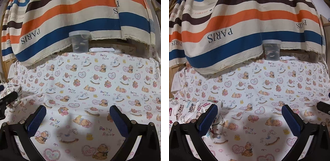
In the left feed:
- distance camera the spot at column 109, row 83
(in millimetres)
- 299 mm.
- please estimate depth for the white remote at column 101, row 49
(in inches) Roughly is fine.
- 13 in.
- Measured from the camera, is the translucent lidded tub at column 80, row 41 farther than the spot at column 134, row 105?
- Yep.
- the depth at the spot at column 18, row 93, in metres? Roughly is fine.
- 0.24 m.
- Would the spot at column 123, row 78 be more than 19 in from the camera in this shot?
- Nope.
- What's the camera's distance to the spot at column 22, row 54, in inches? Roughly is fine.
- 12 in.
